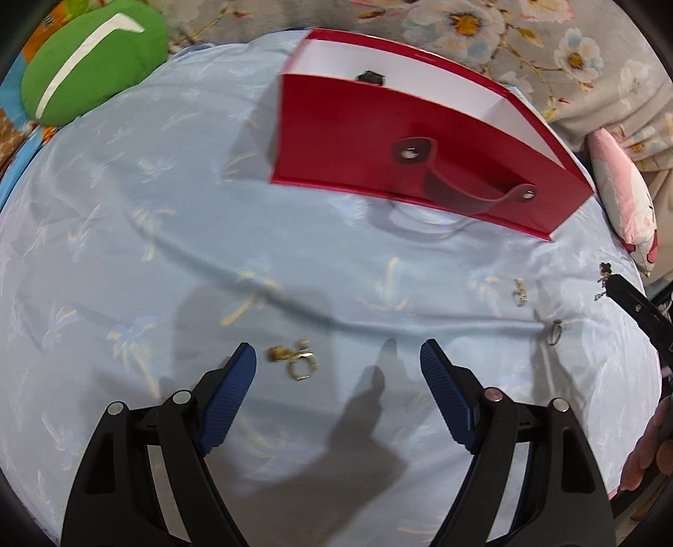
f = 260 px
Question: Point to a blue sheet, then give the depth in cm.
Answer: x=126, y=253, 14 centimeters

